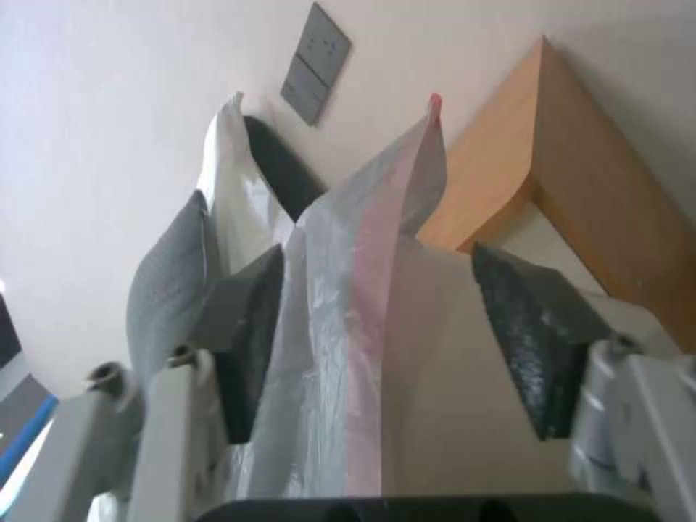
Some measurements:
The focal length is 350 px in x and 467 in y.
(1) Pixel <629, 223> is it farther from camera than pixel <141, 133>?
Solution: no
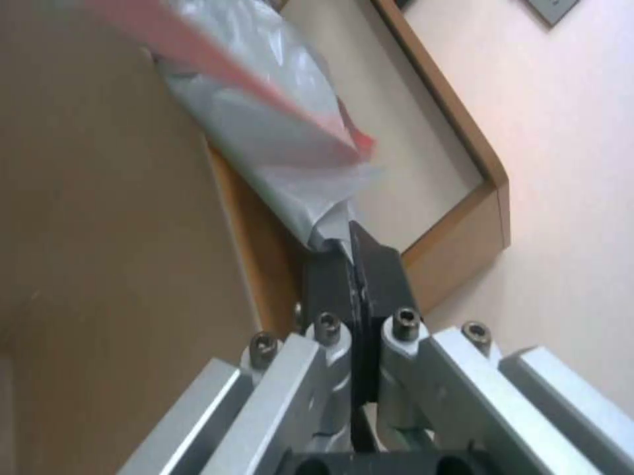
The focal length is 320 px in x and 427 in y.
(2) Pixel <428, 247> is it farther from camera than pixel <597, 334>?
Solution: no
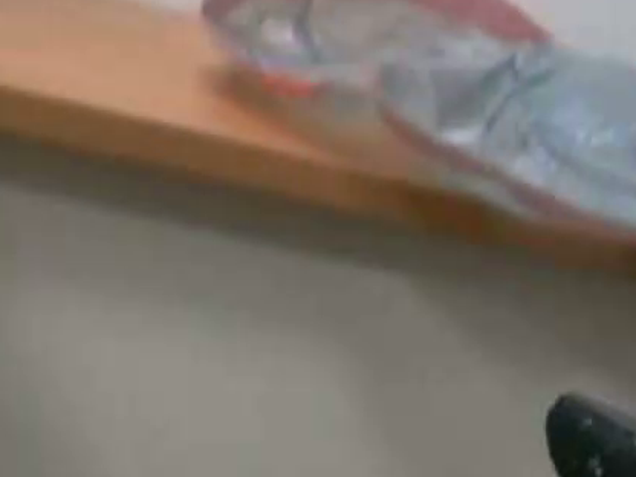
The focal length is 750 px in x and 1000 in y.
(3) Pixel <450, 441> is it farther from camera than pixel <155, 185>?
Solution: yes
